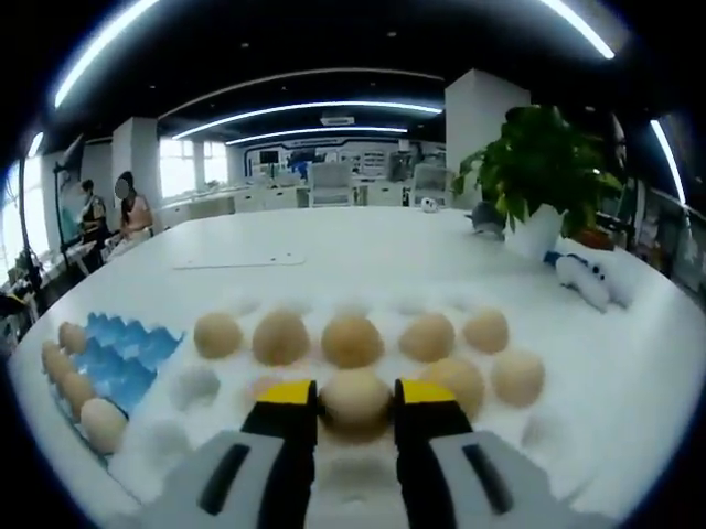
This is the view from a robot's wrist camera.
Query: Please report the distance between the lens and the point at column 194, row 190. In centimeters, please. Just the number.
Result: 451.1
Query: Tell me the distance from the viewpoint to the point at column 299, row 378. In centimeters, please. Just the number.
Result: 13.1
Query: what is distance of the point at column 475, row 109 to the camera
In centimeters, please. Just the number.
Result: 206.6
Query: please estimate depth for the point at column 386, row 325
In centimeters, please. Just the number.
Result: 17.7
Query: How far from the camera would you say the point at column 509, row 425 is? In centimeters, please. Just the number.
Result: 9.0
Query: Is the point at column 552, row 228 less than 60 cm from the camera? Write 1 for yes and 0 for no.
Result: 1
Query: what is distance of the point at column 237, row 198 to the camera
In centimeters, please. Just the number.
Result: 232.5
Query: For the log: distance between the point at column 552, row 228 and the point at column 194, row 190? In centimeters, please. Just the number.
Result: 642.3
